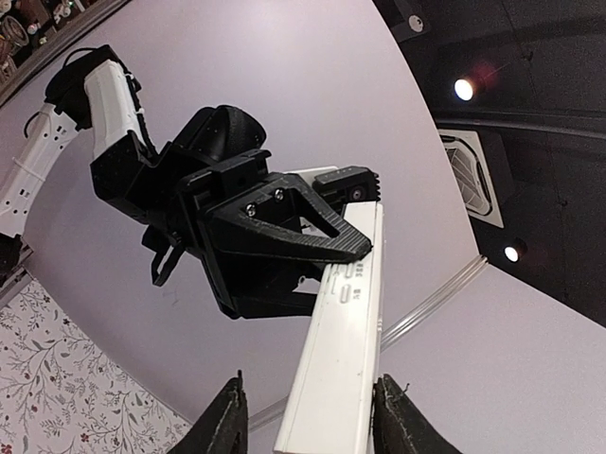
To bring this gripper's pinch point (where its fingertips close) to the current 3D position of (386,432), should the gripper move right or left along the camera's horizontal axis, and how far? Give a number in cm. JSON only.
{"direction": "right", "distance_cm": 2.1}

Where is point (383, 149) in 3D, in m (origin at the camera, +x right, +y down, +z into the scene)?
(0.178, -0.168, 0.696)

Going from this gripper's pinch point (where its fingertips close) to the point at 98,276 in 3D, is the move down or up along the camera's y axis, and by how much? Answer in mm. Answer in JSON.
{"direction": "down", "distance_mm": 59}

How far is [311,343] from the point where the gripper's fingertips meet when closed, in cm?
1.5

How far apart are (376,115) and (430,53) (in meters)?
2.538

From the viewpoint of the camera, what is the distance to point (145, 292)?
631 millimetres

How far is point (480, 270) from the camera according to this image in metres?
0.857

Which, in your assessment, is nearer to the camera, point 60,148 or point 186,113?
point 60,148

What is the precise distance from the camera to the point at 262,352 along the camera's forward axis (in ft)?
2.493

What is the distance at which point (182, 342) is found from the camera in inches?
27.15

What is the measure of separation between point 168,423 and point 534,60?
289.8 cm

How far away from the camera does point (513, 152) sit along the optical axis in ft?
8.236

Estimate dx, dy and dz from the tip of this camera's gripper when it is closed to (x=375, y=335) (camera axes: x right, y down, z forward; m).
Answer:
(0.022, -0.016, 0.008)

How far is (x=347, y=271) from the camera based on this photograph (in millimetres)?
131

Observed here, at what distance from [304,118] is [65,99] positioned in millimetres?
439

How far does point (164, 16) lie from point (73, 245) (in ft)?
1.622

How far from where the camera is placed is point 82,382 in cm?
46.5

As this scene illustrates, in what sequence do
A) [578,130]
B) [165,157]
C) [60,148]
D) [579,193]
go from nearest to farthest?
1. [165,157]
2. [60,148]
3. [578,130]
4. [579,193]

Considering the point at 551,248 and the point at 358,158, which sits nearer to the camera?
the point at 358,158

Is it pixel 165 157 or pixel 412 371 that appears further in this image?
pixel 412 371

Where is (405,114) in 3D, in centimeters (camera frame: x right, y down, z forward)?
(23.2, -25.2, 68.6)

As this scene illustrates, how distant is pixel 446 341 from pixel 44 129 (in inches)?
37.03

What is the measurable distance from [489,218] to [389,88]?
9.030 ft

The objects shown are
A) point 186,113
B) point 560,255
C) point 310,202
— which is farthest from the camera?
point 560,255

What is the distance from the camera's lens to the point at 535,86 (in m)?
1.903

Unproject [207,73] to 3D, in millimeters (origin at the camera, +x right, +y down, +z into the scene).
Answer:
(-182, -286, 546)

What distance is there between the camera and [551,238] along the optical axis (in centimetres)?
262.1
